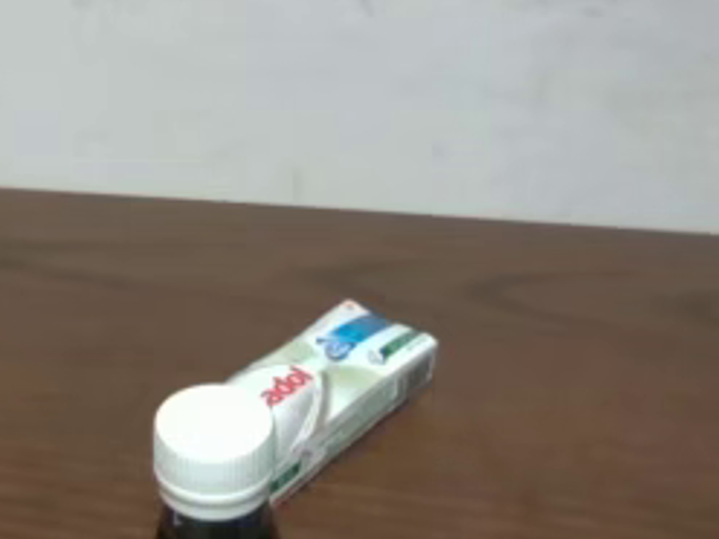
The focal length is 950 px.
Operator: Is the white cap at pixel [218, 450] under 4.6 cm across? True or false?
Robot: true
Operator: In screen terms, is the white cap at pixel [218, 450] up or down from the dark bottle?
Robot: up
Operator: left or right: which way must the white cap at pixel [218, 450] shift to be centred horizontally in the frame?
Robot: right
